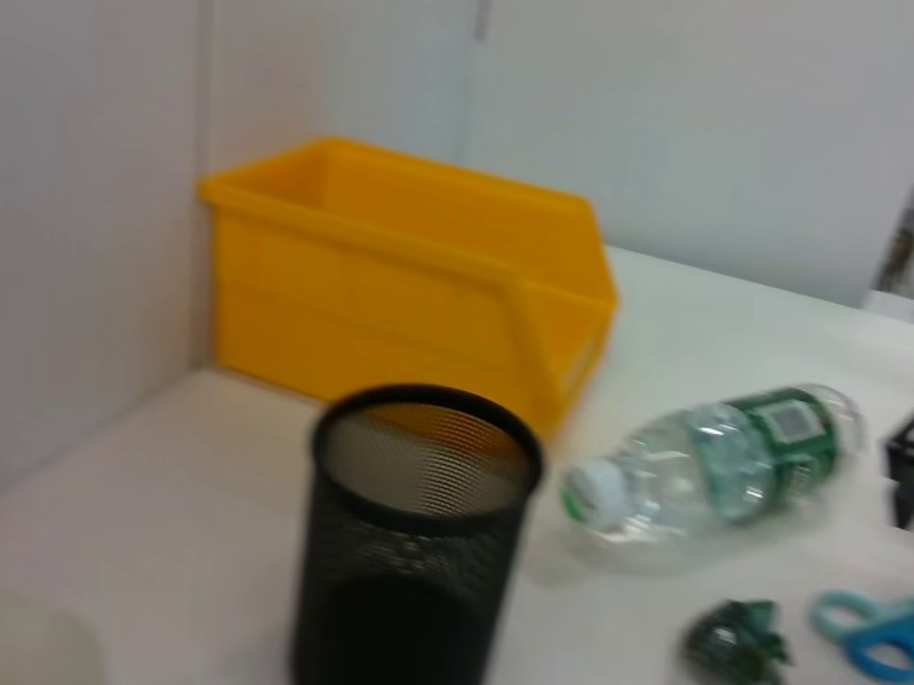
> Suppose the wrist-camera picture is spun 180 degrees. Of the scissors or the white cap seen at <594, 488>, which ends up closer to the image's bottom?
the white cap
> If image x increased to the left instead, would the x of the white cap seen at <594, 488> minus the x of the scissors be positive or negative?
positive
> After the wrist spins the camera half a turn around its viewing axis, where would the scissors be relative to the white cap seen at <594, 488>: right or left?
left
